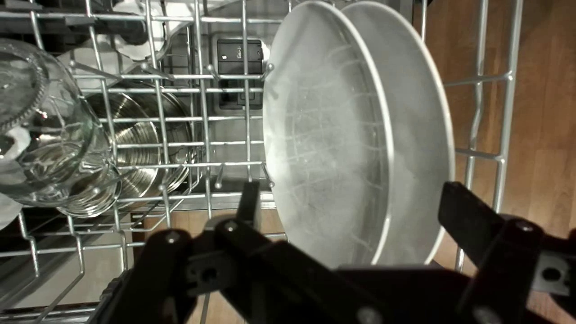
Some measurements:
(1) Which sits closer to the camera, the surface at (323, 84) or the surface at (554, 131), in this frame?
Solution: The surface at (323, 84).
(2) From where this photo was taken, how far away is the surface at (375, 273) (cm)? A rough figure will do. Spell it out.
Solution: Ten centimetres.
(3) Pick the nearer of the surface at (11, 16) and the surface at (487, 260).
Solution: The surface at (487, 260).
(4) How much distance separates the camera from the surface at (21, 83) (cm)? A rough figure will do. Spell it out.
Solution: Seventeen centimetres.
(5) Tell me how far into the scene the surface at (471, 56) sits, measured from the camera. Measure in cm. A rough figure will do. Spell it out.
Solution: Ninety-eight centimetres.
